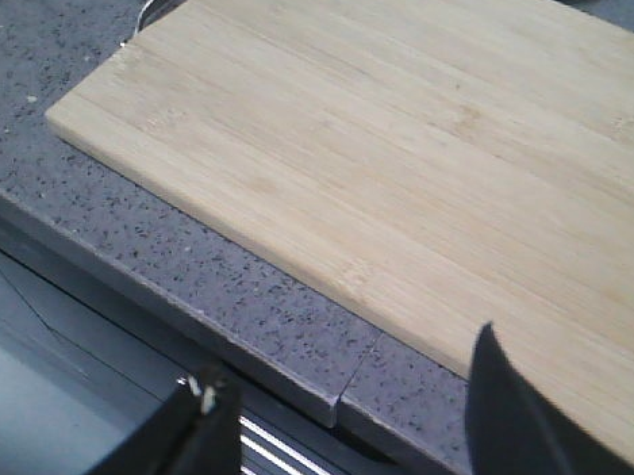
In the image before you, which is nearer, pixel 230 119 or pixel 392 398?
pixel 392 398

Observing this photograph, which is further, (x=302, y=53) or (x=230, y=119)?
(x=302, y=53)

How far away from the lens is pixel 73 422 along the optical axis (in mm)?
1103

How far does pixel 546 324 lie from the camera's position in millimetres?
296

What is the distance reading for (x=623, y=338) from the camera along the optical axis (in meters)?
0.293

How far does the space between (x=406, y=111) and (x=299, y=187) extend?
0.076 metres

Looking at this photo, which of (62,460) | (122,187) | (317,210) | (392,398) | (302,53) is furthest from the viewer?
(62,460)

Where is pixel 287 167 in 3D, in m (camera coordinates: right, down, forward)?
(-0.015, -0.036, 0.337)

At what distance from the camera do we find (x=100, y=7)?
1.360 ft

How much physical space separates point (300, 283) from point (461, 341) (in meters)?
0.081

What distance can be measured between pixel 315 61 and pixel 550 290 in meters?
0.178

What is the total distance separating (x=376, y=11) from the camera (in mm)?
395

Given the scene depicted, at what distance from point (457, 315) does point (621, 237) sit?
0.093m

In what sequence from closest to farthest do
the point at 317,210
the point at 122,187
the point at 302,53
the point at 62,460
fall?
the point at 317,210 < the point at 122,187 < the point at 302,53 < the point at 62,460

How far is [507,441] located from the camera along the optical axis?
87mm

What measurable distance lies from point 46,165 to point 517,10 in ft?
0.931

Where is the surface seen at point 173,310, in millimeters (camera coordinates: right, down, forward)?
(-69, 35, 322)

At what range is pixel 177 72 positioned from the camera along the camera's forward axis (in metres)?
0.367

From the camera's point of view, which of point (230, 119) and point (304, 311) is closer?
point (304, 311)

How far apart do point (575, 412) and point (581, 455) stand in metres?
0.216

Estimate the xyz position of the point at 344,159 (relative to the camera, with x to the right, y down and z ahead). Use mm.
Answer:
(14, -40, 339)

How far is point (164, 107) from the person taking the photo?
0.355 meters

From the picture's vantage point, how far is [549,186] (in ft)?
1.094
